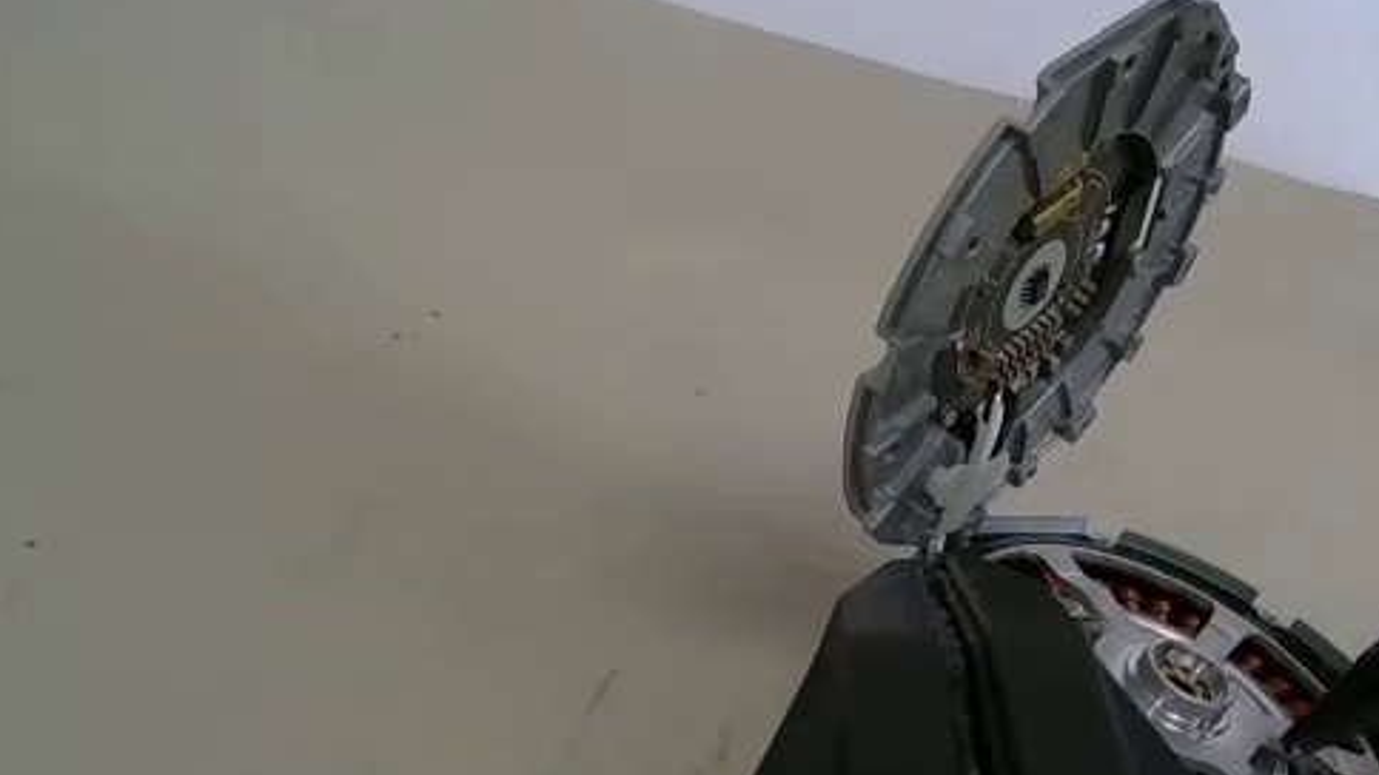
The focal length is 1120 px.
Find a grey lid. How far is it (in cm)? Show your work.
Pixel: (1041, 266)
Edge pixels: (872, 534), (1212, 4)
Span in pixels = √((1212 - 872)² + (534 - 4)²) = 630 px
Actual span ≈ 8.5 cm
Distance = focal length × actual span / span in pixels = 1120 × 8.5 / 630 = 15.1 cm
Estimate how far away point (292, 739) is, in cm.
15.5
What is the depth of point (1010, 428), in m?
0.188
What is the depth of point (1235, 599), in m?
0.207
